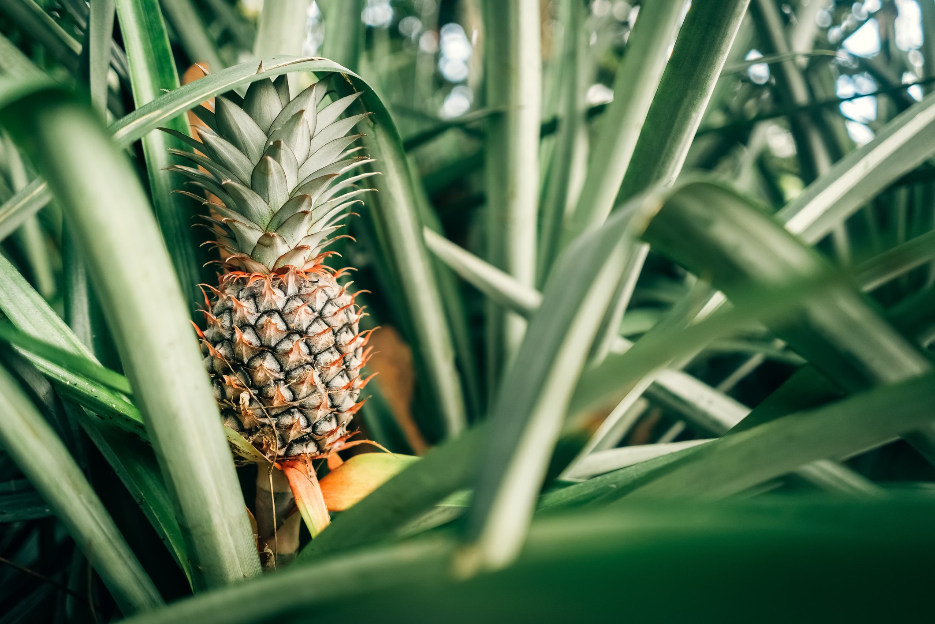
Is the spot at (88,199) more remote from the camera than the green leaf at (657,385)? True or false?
false
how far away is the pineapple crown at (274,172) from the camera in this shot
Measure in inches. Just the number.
13.4
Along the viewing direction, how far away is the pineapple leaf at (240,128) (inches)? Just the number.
13.5
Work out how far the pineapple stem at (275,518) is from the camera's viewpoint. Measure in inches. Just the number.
13.0
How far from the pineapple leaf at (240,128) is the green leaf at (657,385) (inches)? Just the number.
13.4
